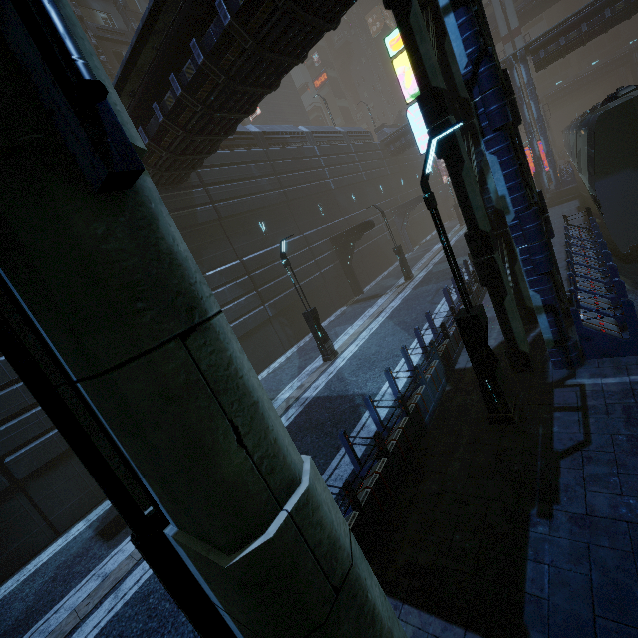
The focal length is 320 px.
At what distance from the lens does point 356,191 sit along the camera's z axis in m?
29.0

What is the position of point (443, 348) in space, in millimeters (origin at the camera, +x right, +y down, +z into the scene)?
(3562, 844, 9156)

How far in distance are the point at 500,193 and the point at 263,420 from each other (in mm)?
6849

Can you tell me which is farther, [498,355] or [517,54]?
[517,54]

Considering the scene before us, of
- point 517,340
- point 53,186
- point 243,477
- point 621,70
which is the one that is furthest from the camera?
point 621,70

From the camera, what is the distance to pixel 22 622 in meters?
7.41

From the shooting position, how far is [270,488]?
1754mm

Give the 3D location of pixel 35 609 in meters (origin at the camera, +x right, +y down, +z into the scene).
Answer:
(-6.79, 6.95, 7.63)

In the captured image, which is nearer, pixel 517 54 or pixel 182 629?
pixel 182 629

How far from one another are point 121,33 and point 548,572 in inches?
1596

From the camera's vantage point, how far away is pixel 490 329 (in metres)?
10.5

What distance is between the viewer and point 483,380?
637 centimetres

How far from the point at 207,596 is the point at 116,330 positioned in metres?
2.10

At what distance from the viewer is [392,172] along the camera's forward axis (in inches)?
1390

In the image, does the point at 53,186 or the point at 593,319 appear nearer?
the point at 53,186

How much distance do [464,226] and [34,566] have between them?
3860cm

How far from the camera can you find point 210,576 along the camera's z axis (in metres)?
1.87

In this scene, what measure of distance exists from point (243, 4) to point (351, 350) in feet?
38.5

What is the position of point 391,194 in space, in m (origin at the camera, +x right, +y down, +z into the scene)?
(7.82, -13.42, 34.50)

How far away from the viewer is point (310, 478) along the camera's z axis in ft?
6.39

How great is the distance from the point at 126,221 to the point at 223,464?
1.25 meters

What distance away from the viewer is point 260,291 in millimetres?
18266

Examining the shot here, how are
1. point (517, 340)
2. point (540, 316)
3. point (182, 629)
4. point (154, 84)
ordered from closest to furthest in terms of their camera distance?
point (182, 629), point (540, 316), point (517, 340), point (154, 84)
